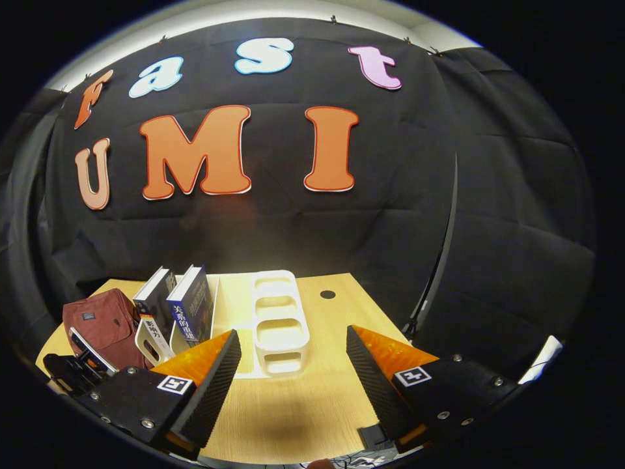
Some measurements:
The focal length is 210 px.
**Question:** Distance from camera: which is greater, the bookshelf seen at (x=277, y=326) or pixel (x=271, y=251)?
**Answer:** Pixel (x=271, y=251)

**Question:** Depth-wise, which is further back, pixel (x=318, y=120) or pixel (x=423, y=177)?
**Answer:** Pixel (x=423, y=177)

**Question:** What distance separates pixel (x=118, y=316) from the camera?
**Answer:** About 0.324 m

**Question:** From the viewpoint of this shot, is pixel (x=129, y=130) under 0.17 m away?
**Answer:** No

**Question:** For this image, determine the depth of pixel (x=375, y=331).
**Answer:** About 0.525 m

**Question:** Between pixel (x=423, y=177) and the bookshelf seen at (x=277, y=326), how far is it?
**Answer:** About 0.722 m

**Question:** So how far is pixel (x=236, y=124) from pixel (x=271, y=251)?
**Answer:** About 0.478 m

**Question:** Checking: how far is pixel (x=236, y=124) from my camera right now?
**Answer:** About 0.472 m

